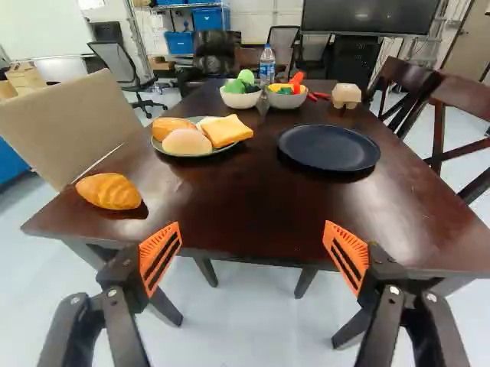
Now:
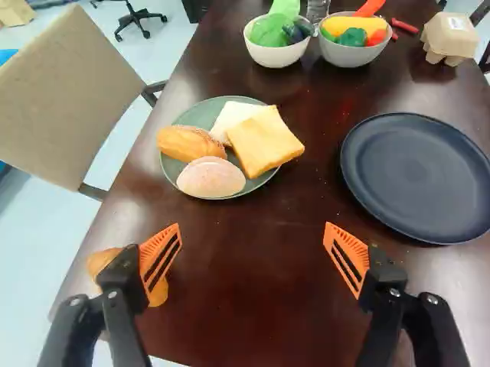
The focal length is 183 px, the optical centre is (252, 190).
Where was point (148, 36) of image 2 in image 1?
[150, 116]
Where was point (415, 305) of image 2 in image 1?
on the gripper
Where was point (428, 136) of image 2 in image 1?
[333, 134]
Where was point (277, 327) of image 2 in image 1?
[225, 218]
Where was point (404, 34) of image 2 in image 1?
[322, 99]
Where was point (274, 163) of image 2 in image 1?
[233, 138]
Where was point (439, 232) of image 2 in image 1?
[341, 169]
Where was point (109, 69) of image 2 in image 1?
[122, 107]
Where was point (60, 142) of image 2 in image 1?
[69, 141]
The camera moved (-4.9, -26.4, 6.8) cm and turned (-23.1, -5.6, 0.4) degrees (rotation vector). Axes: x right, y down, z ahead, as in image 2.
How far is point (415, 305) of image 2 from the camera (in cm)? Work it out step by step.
In image 1: it moves with the camera, so can't triangulate
Estimated depth: about 10.0 cm
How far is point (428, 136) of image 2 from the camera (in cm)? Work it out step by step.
In image 1: (333, 134)
Lens distortion: small
Corrected for the turn = (333, 134) rotated by (23.1, 5.6, -0.4) degrees = (380, 28)
Parallax in y = 28 - 136 = -108 px
Pixels from centre = 28 - 190 = -162 px
Depth = (focal length * move down - pixels from centre * move ahead) / parallax = (183 * (-26.4) - (-162) * 6.8) / (-108) = (-4831.2 - (-1101.6)) / (-108) = -3729.6 / (-108) = 34.5 cm
